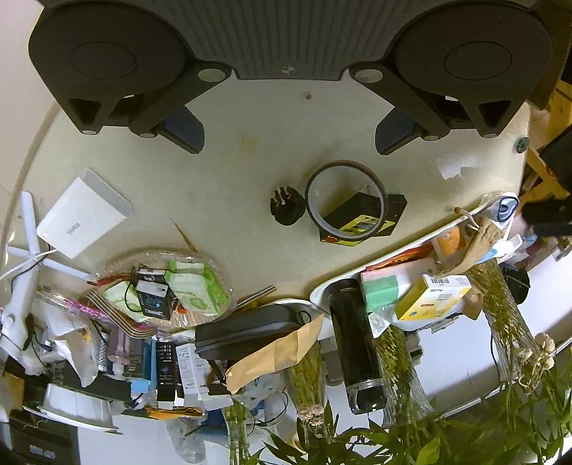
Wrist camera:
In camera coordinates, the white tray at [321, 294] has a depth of 48.0 cm.
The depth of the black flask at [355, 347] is 38.5 cm.
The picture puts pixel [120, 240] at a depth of 31.2 cm.
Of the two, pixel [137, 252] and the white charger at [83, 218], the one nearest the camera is the white charger at [83, 218].
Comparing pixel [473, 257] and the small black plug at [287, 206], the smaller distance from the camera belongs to the small black plug at [287, 206].
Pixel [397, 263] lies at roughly 44.1 cm from the camera.
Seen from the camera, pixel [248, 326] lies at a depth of 43.0 cm.
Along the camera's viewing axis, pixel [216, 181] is 27.3 cm out.
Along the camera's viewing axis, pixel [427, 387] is 76.7 cm out.
